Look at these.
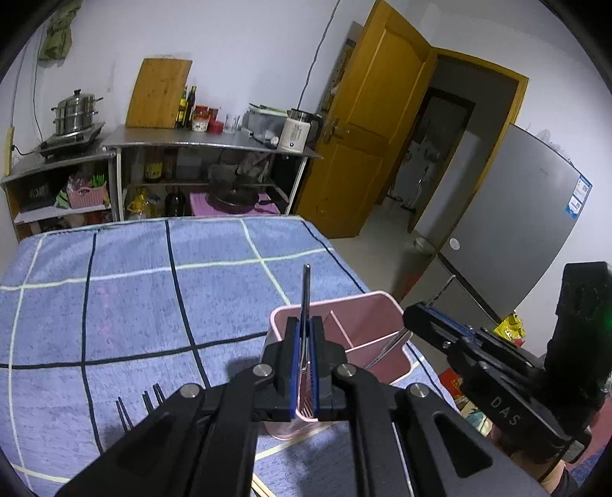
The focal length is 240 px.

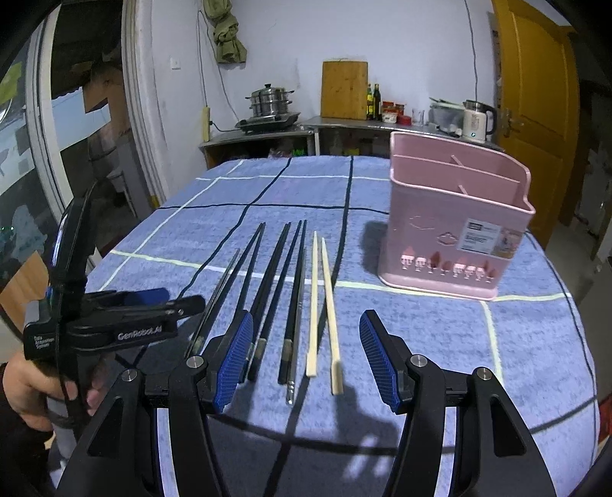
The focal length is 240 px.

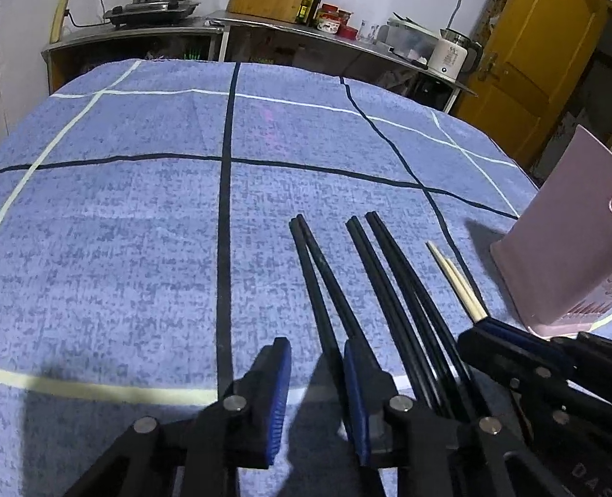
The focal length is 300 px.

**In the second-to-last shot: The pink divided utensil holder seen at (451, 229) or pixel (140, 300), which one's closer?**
pink divided utensil holder seen at (451, 229)

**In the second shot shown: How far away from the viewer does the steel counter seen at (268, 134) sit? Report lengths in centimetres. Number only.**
116.1

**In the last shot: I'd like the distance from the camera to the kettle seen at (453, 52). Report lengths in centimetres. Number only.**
94.2

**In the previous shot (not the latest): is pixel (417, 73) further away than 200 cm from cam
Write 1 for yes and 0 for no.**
0

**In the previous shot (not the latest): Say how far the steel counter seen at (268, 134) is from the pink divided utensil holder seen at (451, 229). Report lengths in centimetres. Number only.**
122.6

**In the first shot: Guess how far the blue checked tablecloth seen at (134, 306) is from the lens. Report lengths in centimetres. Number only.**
27.6

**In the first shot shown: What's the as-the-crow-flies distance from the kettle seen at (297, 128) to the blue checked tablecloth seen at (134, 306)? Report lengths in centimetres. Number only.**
114.4

